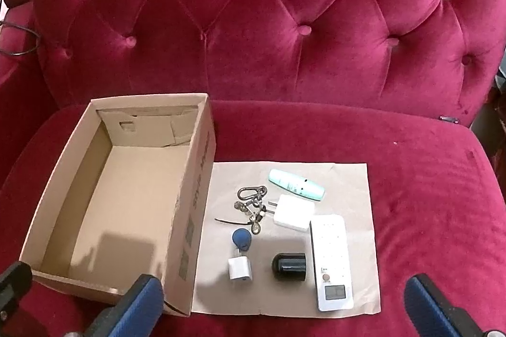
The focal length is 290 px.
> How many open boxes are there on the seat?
Just one
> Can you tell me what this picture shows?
An open box and a sheet of brown paper holding several small objects sit on a deep red, button-tufted sofa, with parts of a gripper at the bottom edge.
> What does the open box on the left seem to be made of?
It seems to be made of brown cardboard.
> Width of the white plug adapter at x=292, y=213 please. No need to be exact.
Approximately 5 cm
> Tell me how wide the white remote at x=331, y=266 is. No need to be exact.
Approximately 5 cm
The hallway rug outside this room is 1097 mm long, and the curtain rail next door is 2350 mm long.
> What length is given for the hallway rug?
1097 mm
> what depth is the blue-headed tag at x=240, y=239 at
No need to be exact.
Approximately 41 cm
